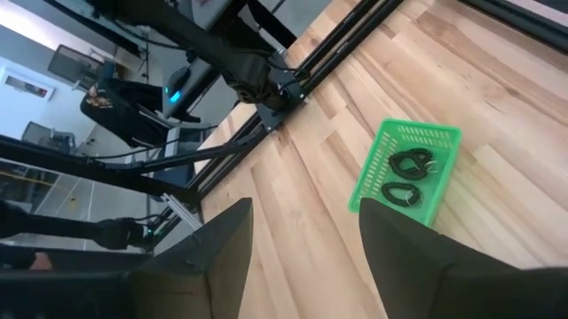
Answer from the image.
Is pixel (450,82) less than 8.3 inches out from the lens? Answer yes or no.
No.
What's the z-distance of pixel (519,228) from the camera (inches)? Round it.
13
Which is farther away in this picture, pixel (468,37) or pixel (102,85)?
pixel (102,85)
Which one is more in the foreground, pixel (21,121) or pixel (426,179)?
pixel (426,179)
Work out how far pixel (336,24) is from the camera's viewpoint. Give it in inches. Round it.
26
